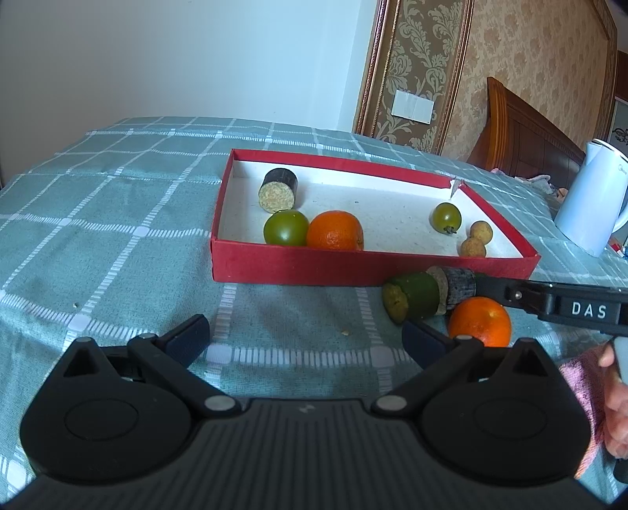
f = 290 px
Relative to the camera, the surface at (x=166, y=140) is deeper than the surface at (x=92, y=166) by 11.6 centimetres.
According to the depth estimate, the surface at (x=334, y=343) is 16.0 centimetres from the camera.
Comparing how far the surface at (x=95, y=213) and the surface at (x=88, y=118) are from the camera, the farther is the surface at (x=88, y=118).
